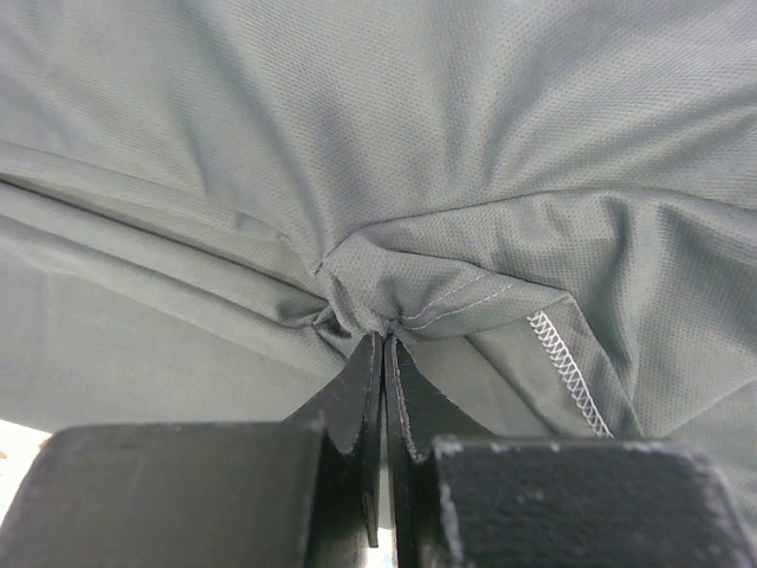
As seen in the photo, from the gripper the cloth at (251, 184) is off to the left.
Since the cloth at (251, 184) won't move, the stitched hem at (545, 330) must go to the left in the image to meet it.
In image terms, the vertical direction the cloth at (251, 184) must move to reach the stitched hem at (545, 330) is down.
